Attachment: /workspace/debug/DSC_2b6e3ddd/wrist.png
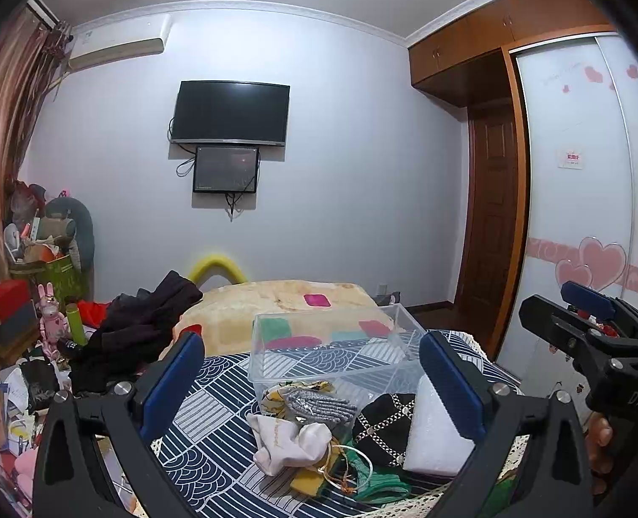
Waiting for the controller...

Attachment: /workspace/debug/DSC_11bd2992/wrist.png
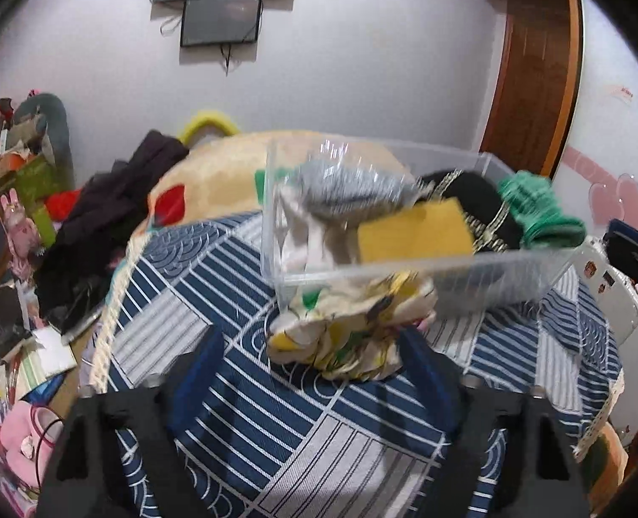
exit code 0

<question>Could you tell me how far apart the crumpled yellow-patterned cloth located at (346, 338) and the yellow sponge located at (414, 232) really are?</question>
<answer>The distance is about 0.07 meters.</answer>
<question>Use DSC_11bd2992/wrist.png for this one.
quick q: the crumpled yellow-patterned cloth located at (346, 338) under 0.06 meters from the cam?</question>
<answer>no</answer>
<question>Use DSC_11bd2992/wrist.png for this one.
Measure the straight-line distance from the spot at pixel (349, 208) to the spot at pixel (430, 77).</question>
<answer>Roughly 1.92 meters.</answer>
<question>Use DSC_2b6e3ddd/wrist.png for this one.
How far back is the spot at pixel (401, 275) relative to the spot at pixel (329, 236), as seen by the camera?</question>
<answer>Something like 0.29 meters.</answer>
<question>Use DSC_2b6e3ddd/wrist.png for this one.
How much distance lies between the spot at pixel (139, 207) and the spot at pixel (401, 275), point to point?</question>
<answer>Roughly 2.05 meters.</answer>
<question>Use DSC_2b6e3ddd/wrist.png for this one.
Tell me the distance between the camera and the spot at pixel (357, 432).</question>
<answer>It's roughly 0.23 meters from the lens.</answer>
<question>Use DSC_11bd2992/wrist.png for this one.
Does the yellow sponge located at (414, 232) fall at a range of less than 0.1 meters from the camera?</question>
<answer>no</answer>
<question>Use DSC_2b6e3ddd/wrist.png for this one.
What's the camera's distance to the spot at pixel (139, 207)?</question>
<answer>Roughly 1.35 meters from the viewpoint.</answer>
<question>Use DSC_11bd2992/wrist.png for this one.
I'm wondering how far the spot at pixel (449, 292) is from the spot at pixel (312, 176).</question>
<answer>Around 0.11 meters.</answer>
